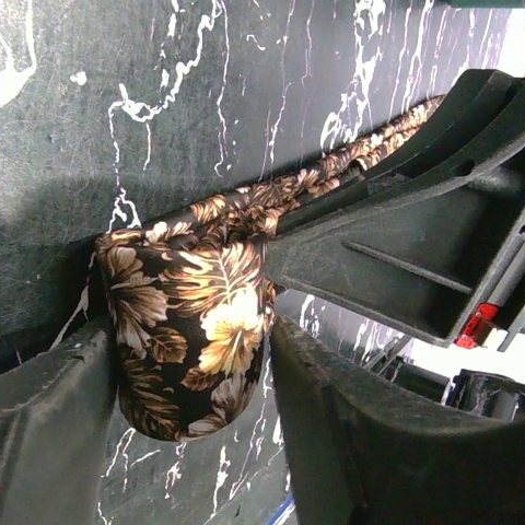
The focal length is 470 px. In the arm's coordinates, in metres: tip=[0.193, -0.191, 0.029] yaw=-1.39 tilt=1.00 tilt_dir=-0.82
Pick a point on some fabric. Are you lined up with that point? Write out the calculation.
Fabric: pixel (189, 290)
Spot straight below the gripper: (191, 323)
Error right in the picture ≈ -0.020 m
Error up in the picture ≈ 0.024 m
Picture right, in the arm's axes = (cos(yaw), sin(yaw)) = (cos(-1.39), sin(-1.39)) = (0.180, -0.984)
Picture up, in the arm's axes = (-sin(yaw), cos(yaw)) = (0.984, 0.180)
Move = error right × picture right + error up × picture up = -0.020 × (0.180, -0.984) + 0.024 × (0.984, 0.180) = (0.020, 0.024) m
Goal = tip + move = (0.193, -0.191) + (0.020, 0.024) = (0.213, -0.167) m
Length of the move = √(0.020² + 0.024²) = 0.031 m
Lined up (within 0.02 m)? 0.031 ≥ 0.02, so no
